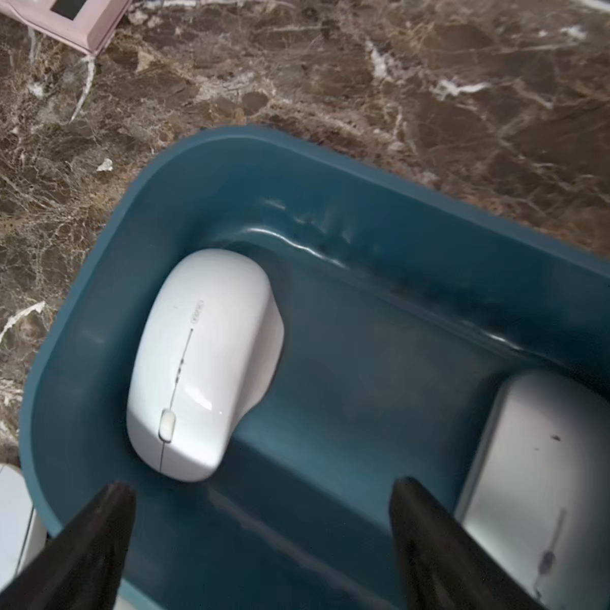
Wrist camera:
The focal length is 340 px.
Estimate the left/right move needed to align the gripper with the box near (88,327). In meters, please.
Relative to the jaws, the side-to-side position of the box near (88,327) is 0.072 m left.
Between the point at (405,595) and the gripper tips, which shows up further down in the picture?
The point at (405,595) is further down in the picture.
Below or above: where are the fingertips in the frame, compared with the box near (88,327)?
The fingertips appear below the box near (88,327) in the frame.
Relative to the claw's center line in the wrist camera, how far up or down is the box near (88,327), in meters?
For the arm to point straight at the box near (88,327), its up/down shift in the gripper's own frame is 0.016 m up.
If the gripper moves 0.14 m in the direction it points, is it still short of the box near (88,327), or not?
nope
